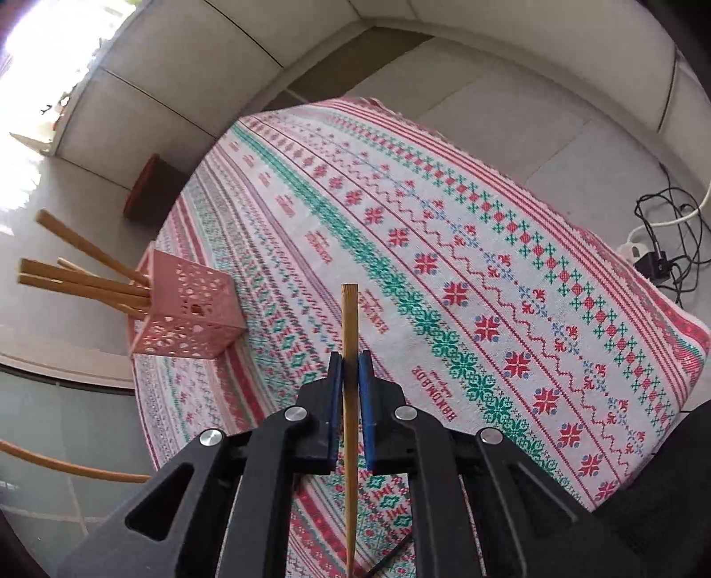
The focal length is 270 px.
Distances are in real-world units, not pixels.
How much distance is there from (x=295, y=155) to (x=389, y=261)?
0.182 meters

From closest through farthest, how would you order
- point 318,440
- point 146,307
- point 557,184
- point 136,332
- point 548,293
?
1. point 318,440
2. point 548,293
3. point 146,307
4. point 136,332
5. point 557,184

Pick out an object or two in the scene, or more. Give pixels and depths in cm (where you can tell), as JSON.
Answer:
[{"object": "pink perforated holder", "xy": [186, 315], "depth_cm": 18.9}, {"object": "power strip", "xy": [632, 252]}]

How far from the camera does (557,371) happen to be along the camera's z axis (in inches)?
4.52

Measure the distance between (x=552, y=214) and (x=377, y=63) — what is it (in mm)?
876

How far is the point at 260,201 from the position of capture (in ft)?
0.925

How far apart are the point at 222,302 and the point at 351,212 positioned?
14.3cm

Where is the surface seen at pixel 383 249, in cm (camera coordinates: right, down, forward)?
(2.3, -3.1, 18.9)

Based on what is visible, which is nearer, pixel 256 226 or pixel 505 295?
pixel 505 295

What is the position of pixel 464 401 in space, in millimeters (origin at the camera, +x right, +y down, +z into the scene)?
(66, 62, 140)

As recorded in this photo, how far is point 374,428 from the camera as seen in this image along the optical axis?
7.4cm

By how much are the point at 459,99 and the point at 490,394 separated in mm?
636

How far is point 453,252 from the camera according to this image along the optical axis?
0.535 ft

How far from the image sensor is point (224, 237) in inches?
11.94

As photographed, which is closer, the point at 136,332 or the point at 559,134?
the point at 136,332

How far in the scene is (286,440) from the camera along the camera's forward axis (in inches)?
2.59

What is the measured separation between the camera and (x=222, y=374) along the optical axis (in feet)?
0.820

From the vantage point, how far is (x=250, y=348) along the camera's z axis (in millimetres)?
236
